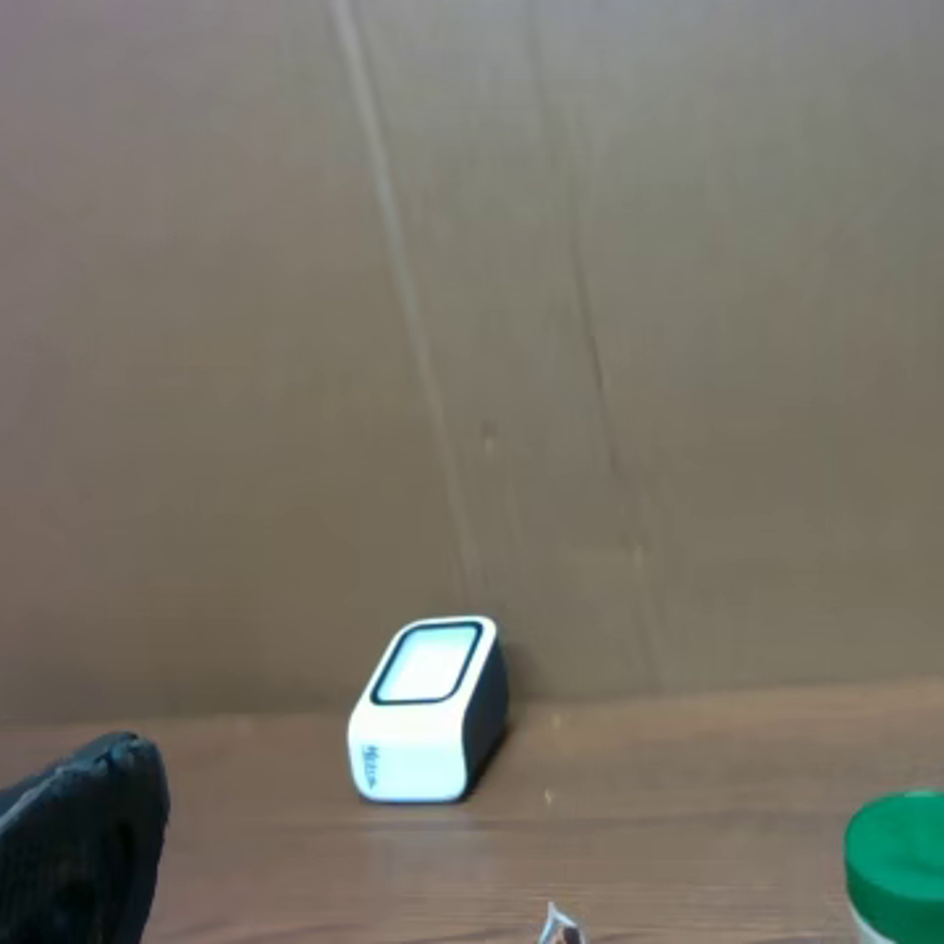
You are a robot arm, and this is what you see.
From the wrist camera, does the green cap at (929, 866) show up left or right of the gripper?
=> Right
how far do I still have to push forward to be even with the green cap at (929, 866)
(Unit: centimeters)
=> 16.2 cm
